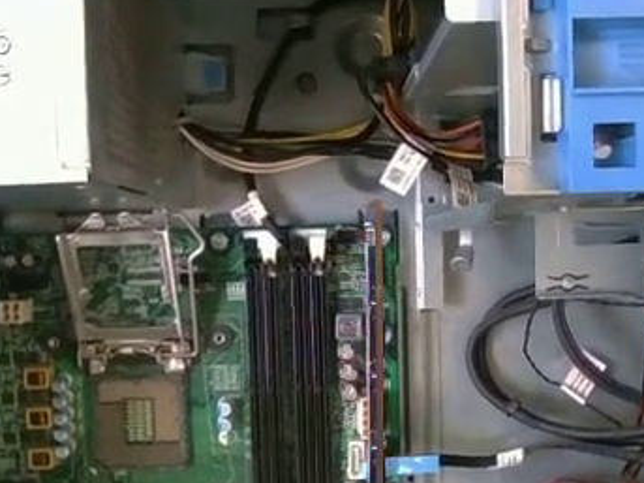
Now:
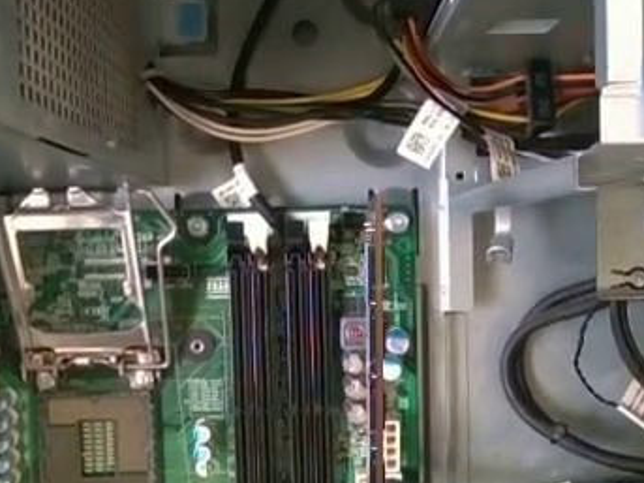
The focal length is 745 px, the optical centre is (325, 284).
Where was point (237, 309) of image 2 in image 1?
[252, 308]
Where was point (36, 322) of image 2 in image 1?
[89, 319]
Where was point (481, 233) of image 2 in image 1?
[449, 246]
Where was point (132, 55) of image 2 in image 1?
[169, 109]
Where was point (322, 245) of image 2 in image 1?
[319, 256]
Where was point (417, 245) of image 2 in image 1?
[397, 256]
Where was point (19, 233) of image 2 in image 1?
[78, 249]
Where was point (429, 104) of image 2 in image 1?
[404, 145]
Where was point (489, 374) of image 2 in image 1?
[457, 360]
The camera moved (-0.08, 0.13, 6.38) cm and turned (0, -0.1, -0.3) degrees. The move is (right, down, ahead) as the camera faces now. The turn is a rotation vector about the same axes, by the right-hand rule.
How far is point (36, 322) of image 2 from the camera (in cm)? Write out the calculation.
In image 1: (89, 319)
Lens distortion: small
Corrected for the turn = (89, 319) rotated by (0, 0.1, 0.3) degrees = (90, 318)
Shift in x = 90 - 36 = 54 px
Pixels from centre = 90 - 325 = -235 px
Depth = (focal length × move right - pixels from centre × move ahead) / shift = (745 × (-0.08) - (-235) × 6.38) / 54 = (-59.6 - (-1499.3)) / 54 = 1439.7 / 54 = 26.7 cm
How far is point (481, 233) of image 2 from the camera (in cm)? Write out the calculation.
In image 1: (449, 246)
Lens distortion: small
Corrected for the turn = (449, 246) rotated by (0, 0.1, 0.3) degrees = (451, 247)
Shift in x = 451 - 481 = -30 px
Pixels from centre = 451 - 325 = 126 px
Depth = (focal length × move right - pixels from centre × move ahead) / shift = (745 × (-0.08) - 126 × 6.38) / (-30) = (-59.6 - 803.88) / (-30) = -863.48 / (-30) = 28.8 cm
